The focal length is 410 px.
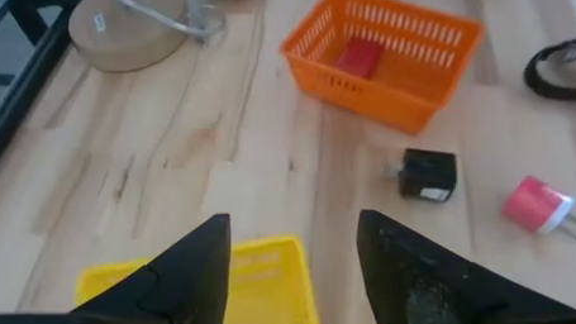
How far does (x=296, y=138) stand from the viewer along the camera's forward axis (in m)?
0.388

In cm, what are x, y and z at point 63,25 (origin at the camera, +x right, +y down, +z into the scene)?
(-28.0, -17.0, 49.0)

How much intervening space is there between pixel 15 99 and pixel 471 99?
1.548ft

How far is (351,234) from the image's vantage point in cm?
33.2

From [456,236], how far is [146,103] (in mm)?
323

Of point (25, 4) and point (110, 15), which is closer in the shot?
point (110, 15)

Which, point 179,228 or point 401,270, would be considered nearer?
point 401,270

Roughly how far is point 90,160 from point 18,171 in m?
0.076

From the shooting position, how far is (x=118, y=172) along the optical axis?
381mm

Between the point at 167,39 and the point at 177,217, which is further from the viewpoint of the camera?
the point at 167,39

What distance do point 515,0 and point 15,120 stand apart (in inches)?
22.33

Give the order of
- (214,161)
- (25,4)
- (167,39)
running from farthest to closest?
(25,4), (167,39), (214,161)

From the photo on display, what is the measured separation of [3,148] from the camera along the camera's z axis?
405 millimetres

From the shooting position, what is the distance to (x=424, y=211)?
33.9 cm

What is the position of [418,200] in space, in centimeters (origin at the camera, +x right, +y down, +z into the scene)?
(10.6, 3.2, 34.5)

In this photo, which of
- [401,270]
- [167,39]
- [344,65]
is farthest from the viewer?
[167,39]

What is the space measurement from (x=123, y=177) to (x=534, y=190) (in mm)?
342

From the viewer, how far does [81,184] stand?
377mm

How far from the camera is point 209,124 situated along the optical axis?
405mm

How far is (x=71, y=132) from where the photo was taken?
0.414m

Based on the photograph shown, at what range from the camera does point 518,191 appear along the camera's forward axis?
31.5 centimetres

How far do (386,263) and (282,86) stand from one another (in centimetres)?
35.3

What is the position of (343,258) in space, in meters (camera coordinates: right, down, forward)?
(0.042, 0.075, 0.321)
